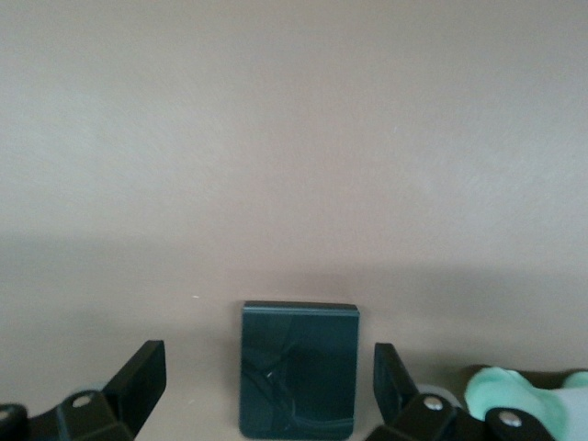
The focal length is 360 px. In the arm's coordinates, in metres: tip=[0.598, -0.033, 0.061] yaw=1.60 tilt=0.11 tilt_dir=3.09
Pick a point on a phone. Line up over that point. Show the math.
Phone: pixel (299, 370)
Spot straight below the gripper: (277, 320)
Error right in the image ≈ 0.013 m
Error up in the image ≈ -0.032 m
Image right, in the arm's axes = (cos(yaw), sin(yaw)) = (cos(1.60), sin(1.60)) = (-0.029, 1.000)
Image up, in the arm's axes = (-sin(yaw), cos(yaw)) = (-1.000, -0.029)
Move = error right × image right + error up × image up = 0.013 × (-0.029, 1.000) + (-0.032) × (-1.000, -0.029) = (0.032, 0.014) m
Target = tip + move = (0.598, -0.033) + (0.032, 0.014) = (0.630, -0.019) m
Length of the move = √(0.032² + 0.014²) = 0.035 m
Lined up already (within 0.02 m)? 0.035 ≥ 0.02, so no
